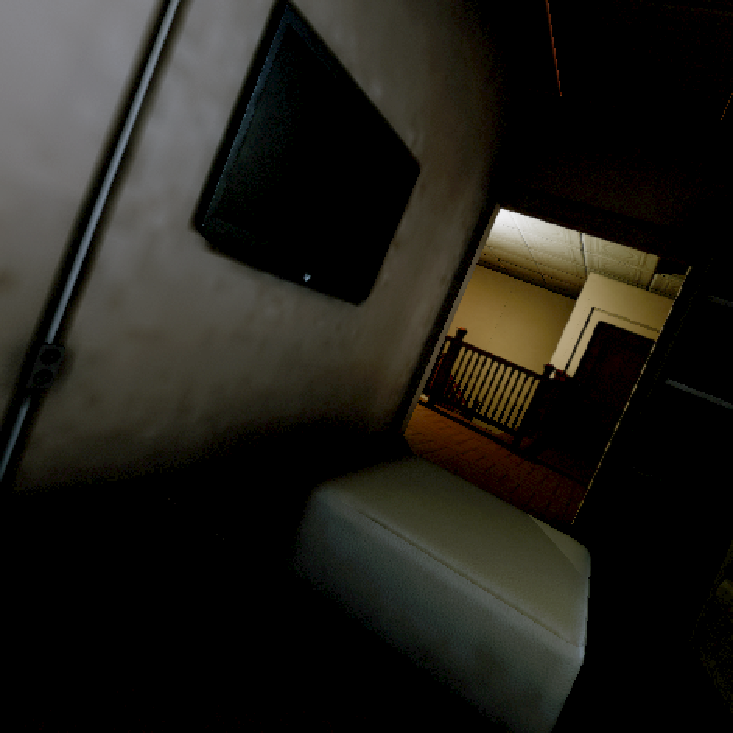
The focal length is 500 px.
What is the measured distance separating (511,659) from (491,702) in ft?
0.44

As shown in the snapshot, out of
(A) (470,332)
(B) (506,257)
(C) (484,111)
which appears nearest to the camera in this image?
(C) (484,111)

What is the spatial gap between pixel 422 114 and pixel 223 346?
1642 mm

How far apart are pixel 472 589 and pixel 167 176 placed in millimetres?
1542

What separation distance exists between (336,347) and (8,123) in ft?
6.17

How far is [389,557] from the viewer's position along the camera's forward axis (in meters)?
1.52

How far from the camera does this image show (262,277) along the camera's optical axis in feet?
7.02

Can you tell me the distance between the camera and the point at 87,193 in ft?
4.67

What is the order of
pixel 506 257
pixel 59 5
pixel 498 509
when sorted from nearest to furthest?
pixel 59 5
pixel 498 509
pixel 506 257

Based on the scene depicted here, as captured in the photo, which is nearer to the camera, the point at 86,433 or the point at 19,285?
the point at 19,285

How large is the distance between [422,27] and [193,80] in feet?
4.44

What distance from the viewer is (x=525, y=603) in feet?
4.56

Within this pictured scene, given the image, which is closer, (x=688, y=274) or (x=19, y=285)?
(x=19, y=285)

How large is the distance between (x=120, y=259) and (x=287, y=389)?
1215mm

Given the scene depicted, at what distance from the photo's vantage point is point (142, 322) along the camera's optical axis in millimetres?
1750

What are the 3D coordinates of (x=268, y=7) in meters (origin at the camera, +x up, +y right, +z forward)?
(1.17, -0.31, 1.62)

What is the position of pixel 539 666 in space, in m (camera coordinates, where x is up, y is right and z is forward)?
(-0.80, 0.47, 1.32)

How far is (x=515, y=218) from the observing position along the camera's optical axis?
6.78 metres

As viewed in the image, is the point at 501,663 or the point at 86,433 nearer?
the point at 501,663

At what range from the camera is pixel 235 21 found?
155 centimetres

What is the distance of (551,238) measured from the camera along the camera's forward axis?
7.00m

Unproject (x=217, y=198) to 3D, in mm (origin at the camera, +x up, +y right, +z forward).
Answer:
(585, -507, 1757)

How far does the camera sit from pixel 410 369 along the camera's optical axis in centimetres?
404
